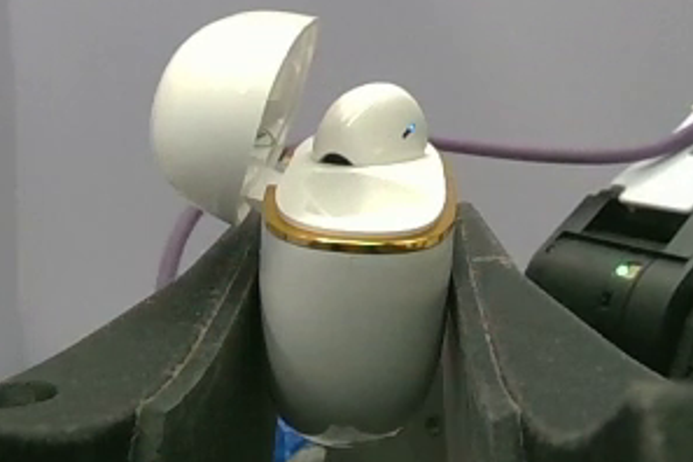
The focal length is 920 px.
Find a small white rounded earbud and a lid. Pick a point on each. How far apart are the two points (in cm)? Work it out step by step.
Small white rounded earbud: at (374, 124), depth ≈ 12.6 cm
Lid: at (227, 94), depth ≈ 12.2 cm
Offset across the image ≈ 2.0 cm
Depth offset = 12.6 − 12.2 = 0.4 cm
Straight-line distance = √(offset across the image² + depth offset²) = √(2.0² + 0.4²) = 2.0 cm
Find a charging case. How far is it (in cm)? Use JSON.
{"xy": [358, 239], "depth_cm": 10.5}
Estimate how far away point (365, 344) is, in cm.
10.7
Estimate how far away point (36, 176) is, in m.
1.004
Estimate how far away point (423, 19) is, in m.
0.841
